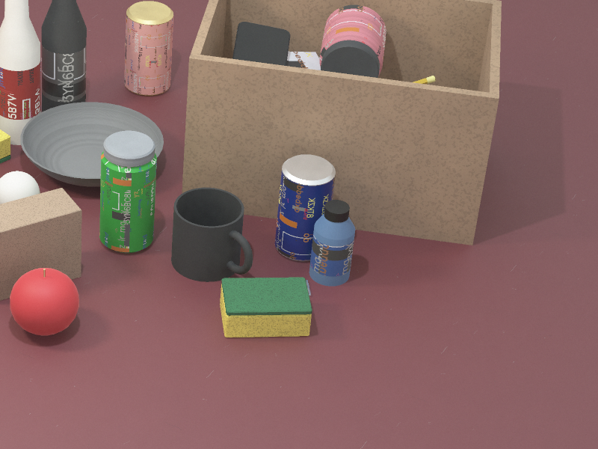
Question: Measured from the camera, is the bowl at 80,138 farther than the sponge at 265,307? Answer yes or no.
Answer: Yes

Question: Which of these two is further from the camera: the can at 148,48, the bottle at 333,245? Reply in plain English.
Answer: In terms of distance to the camera, between the can at 148,48 and the bottle at 333,245 the larger belongs to the can.

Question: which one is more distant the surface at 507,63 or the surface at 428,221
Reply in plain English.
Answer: In this photo, of the surface at 507,63 and the surface at 428,221, the more distant one is the surface at 507,63.

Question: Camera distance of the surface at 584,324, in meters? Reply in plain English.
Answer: The z-distance from the camera to the surface at 584,324 is 2.01 meters.

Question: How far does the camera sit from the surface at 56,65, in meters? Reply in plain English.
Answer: Along the camera's viewing axis, the surface at 56,65 is 2.21 meters out.

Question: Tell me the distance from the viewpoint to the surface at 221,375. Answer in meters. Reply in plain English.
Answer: The range from the camera to the surface at 221,375 is 1.87 meters.

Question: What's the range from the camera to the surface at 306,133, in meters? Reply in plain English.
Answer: The depth of the surface at 306,133 is 2.05 meters.

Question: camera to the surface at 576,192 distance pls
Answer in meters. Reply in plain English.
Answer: The range from the camera to the surface at 576,192 is 2.24 meters.

